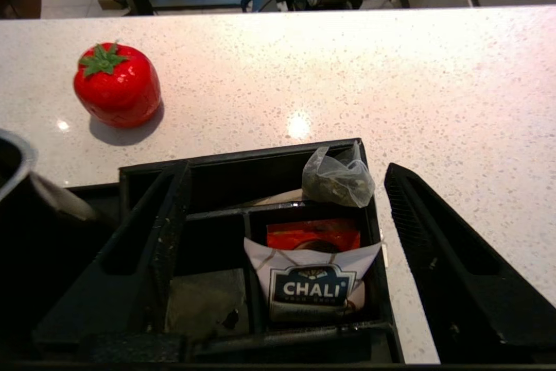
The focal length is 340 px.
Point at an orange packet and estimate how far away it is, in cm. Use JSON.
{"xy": [313, 234], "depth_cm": 21.6}
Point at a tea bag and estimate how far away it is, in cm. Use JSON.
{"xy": [337, 178], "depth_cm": 19.7}
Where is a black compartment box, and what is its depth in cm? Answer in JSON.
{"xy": [220, 257], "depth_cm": 25.8}
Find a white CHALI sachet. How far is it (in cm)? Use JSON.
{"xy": [312, 285], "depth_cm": 19.9}
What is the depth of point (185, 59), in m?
0.365
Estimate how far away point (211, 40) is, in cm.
37.0
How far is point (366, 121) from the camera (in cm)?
32.1
